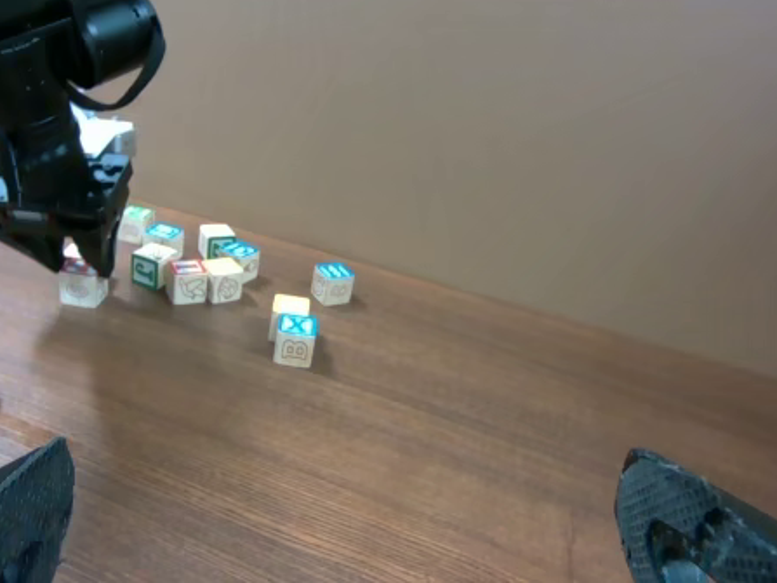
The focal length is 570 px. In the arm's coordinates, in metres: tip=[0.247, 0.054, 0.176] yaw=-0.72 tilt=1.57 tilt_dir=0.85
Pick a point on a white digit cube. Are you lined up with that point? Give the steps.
White digit cube: pixel (82, 288)
Where the gripper would land if it went straight down: below the picture
Error right in the picture ~ -0.192 m
Error up in the picture ~ 0.341 m
Picture right, in the arm's axes = (cos(yaw), sin(yaw)) = (cos(-0.72), sin(-0.72)) = (0.752, -0.659)
Picture up, in the arm's axes = (-sin(yaw), cos(yaw)) = (0.659, 0.752)
Move = error right * picture right + error up * picture up = -0.192 * (0.752, -0.659) + 0.341 * (0.659, 0.752) = (0.080, 0.383) m
Goal = tip + move = (0.247, 0.054) + (0.080, 0.383) = (0.327, 0.437) m
Distance to move = sqrt(0.080**2 + 0.383**2) = 0.391 m
Lined up (within 0.02 m)? 0.391 >= 0.02, so no
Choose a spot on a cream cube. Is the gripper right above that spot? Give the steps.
Cream cube: pixel (287, 303)
Where the gripper would land if it went straight down: below the picture
Error right in the picture ~ -0.023 m
Error up in the picture ~ 0.347 m
Picture right, in the arm's axes = (cos(yaw), sin(yaw)) = (cos(-0.72), sin(-0.72)) = (0.752, -0.659)
Picture up, in the arm's axes = (-sin(yaw), cos(yaw)) = (0.659, 0.752)
Move = error right * picture right + error up * picture up = -0.023 * (0.752, -0.659) + 0.347 * (0.659, 0.752) = (0.211, 0.276) m
Goal = tip + move = (0.247, 0.054) + (0.211, 0.276) = (0.458, 0.330) m
Distance to move = sqrt(0.211**2 + 0.276**2) = 0.347 m
Lined up (within 0.02 m)? 0.347 >= 0.02, so no
